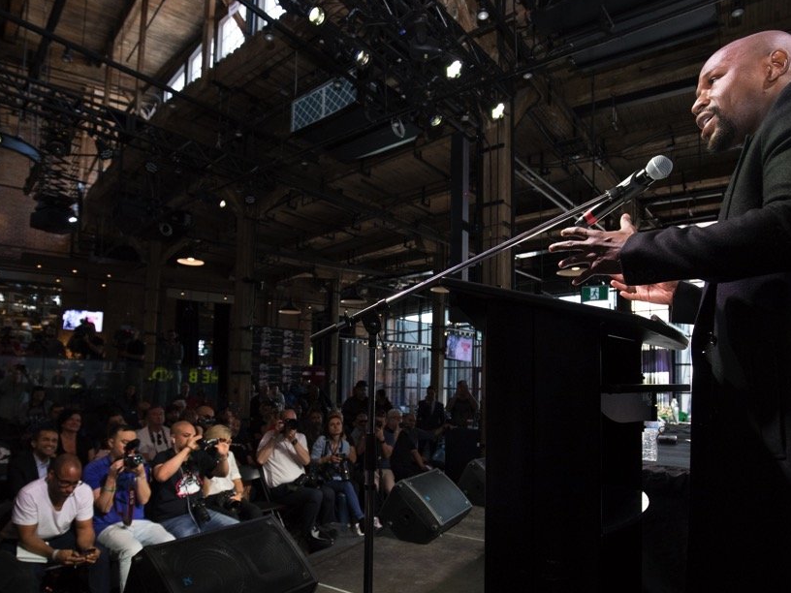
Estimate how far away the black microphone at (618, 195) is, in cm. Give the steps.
Opposite edges: (575, 222), (671, 160)
Actual size parallel to the image plane: about 32.7 cm
Size in pixels = sqrt((671 - 575)^2 + (222 - 160)^2) = 114 px
Focal length: about 530 px
Depth = focal length * actual size / size in pixels = 530 * 32.7 / 114 = 152.0 cm
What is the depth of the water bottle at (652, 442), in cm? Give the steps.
Opposite edges: (652, 421), (649, 462)
Actual size parallel to the image plane: about 32.1 cm
Size in pixels = sqrt((652 - 649)^2 + (462 - 421)^2) = 41 px
Depth = focal length * actual size / size in pixels = 530 * 32.1 / 41 = 415.0 cm
